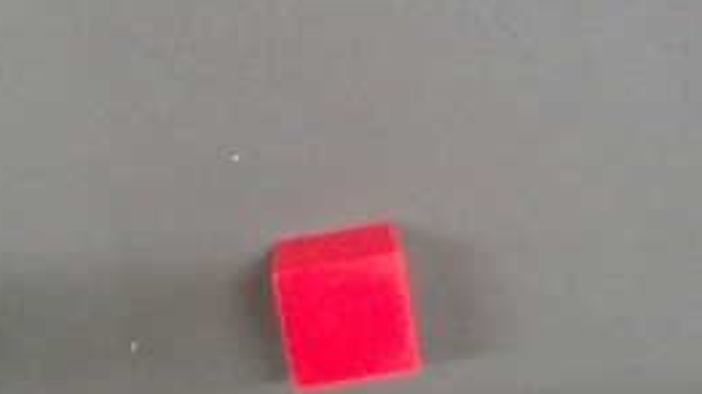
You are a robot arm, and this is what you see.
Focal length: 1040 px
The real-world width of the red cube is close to 36 mm.
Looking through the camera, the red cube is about 289 mm away.
